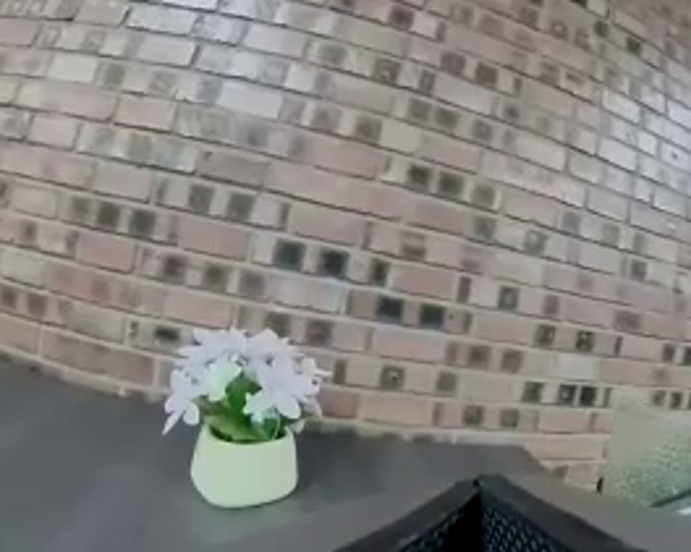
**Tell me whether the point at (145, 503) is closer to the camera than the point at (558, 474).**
Yes.

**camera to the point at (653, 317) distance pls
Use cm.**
71.2

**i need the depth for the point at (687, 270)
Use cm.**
71.0

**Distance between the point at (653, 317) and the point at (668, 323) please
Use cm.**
5.8

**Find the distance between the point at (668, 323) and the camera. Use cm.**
71.3

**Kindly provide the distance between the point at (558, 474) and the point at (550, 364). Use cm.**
26.3

